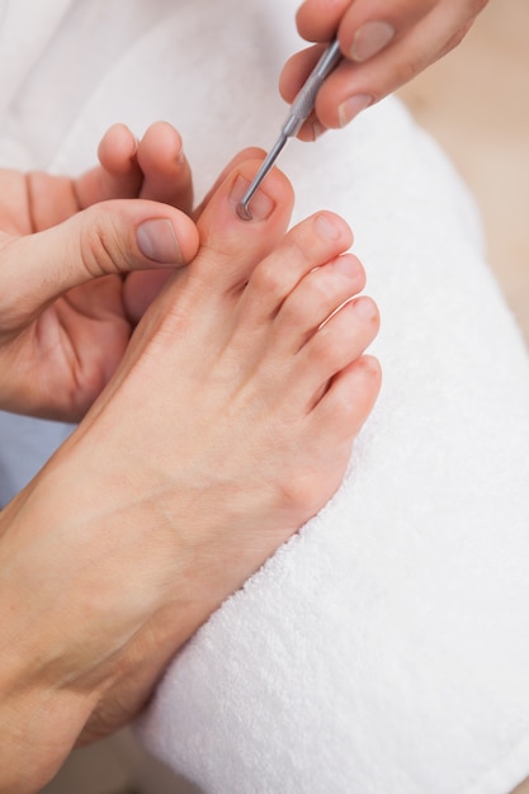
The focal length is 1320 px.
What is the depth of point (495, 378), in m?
0.494
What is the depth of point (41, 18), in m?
0.575
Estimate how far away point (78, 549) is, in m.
0.485
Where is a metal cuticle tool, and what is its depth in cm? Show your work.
Pixel: (293, 121)
Edge pixels: (239, 216), (338, 42)
Size in pixels = √((338 − 239)² + (216 − 42)²) = 200 px
Actual size ≈ 6.5 cm
Depth = focal length × actual size / size in pixels = 1320 × 6.5 / 200 = 42.9 cm
